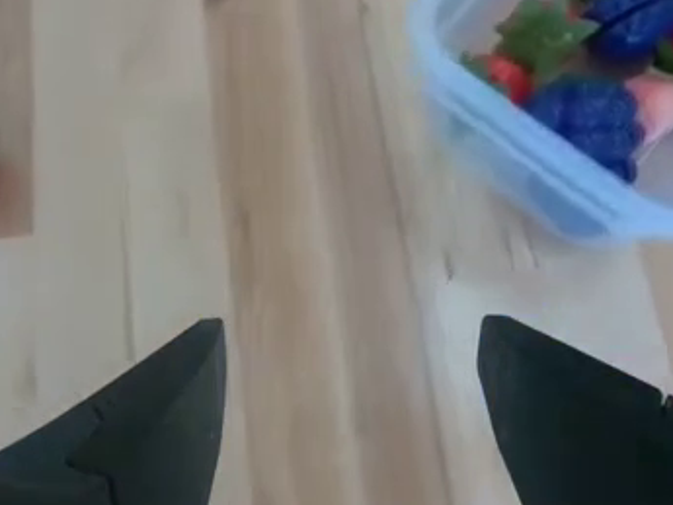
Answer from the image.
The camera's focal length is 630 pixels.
Query: how far between point [14, 392] and point [254, 271]
(A) 8 cm (B) 11 cm
Result: B
Query: Find the depth of point [254, 271].
(A) 15 cm (B) 28 cm
Result: B
Query: depth of point [14, 392]
(A) 12 cm (B) 3 cm (C) 26 cm (D) 6 cm
Result: C
Query: How far away does point [609, 418] sit from the point where this was shot?
(A) 7 cm (B) 4 cm
Result: A
